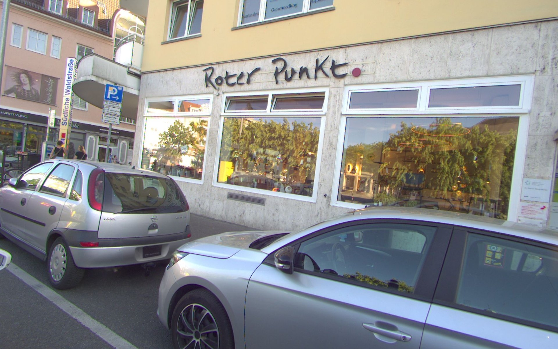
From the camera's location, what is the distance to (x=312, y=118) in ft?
22.2

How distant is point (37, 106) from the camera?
21783 millimetres

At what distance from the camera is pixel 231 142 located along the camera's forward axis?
28.4ft

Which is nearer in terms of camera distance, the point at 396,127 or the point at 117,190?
the point at 117,190

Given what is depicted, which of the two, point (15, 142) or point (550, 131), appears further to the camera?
point (15, 142)

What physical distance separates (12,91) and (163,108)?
18516 mm

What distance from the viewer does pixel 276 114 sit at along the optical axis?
7207 millimetres

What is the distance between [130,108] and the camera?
509 inches

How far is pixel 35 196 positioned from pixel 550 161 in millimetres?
7532

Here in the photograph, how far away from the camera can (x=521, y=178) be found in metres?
4.80

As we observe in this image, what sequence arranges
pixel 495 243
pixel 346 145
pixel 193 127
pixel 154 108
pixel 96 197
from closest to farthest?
pixel 495 243, pixel 96 197, pixel 346 145, pixel 154 108, pixel 193 127

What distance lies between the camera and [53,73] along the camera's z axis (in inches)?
875

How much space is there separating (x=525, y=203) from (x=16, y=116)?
94.9 feet

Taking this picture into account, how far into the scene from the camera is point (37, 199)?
145 inches

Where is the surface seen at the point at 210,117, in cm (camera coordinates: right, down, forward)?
(-207, -183, 846)

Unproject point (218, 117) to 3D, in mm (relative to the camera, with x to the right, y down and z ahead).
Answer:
(-1757, -1775, 8232)

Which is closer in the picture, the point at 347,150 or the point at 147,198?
the point at 147,198

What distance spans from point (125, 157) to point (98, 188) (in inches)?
1000

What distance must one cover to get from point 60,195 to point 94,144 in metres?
24.3

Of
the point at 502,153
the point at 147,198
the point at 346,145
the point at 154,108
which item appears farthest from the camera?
the point at 154,108

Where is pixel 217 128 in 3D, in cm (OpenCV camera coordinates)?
(-180, -150, 825)

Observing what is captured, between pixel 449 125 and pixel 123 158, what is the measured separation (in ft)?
86.2

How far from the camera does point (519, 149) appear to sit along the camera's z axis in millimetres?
5715
